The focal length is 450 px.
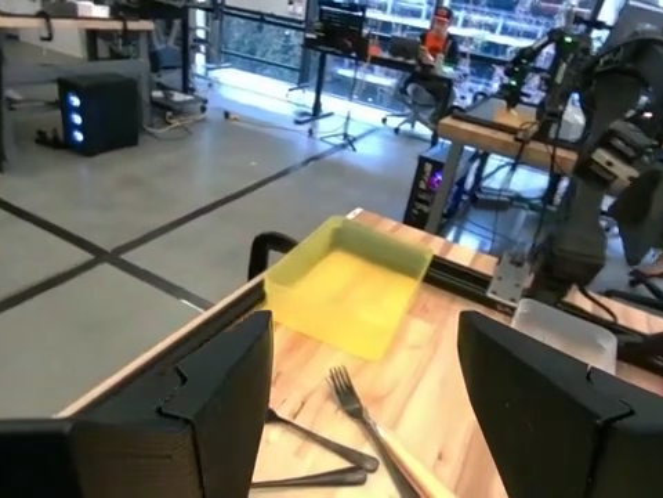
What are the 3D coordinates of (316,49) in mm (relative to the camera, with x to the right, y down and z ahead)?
(-133, -1800, 4039)

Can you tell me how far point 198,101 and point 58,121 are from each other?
50.09 inches

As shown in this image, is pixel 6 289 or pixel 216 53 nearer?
pixel 6 289

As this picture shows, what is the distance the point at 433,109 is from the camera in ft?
13.97

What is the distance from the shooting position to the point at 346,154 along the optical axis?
3.89 metres

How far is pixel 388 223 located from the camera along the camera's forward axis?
3.055 ft

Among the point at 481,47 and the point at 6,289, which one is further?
the point at 481,47

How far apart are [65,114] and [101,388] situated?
3.08 meters

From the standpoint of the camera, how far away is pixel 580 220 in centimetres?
63.9

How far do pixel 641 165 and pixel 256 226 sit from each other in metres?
2.31

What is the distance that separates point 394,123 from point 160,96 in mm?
2344

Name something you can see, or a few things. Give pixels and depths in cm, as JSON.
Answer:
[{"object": "yellow bin", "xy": [341, 282], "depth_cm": 71.9}]

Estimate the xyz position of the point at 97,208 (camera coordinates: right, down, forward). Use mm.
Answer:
(-1299, -226, 2451)

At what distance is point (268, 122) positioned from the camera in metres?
4.36

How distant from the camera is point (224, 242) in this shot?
2.35 meters

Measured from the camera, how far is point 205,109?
4274 millimetres

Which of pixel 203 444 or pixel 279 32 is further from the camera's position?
pixel 279 32

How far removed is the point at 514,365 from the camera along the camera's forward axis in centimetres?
8.0
